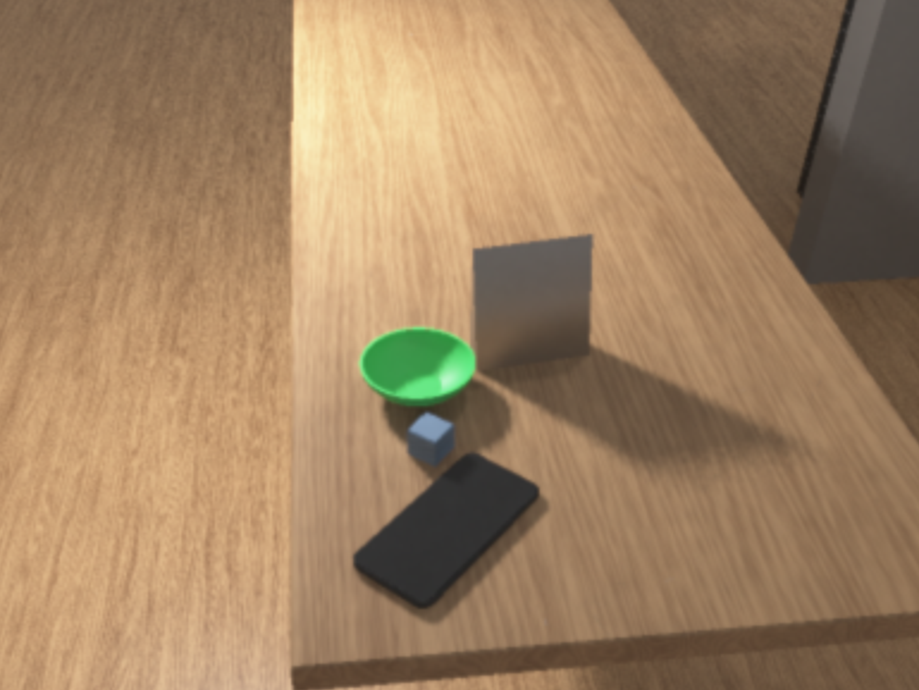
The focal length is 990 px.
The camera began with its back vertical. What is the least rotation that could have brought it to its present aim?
37°.
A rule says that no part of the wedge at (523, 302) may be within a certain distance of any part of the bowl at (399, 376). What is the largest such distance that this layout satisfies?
9 mm.
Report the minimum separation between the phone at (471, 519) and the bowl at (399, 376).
55 mm.
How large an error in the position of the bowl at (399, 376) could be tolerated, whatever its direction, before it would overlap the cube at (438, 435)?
15 mm.
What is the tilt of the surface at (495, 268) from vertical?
13°.
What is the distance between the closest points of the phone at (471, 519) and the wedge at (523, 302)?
116 mm.
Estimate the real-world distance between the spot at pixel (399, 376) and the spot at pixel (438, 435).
117 mm.
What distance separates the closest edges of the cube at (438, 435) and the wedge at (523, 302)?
99 mm.
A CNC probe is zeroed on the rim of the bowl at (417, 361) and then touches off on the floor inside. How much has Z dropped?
28 mm.
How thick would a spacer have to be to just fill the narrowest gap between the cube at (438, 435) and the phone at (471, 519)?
13 mm.
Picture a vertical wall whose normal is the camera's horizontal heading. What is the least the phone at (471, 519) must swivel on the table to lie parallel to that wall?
53°.
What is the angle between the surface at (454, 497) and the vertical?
90°.
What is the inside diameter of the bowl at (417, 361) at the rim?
96 mm.
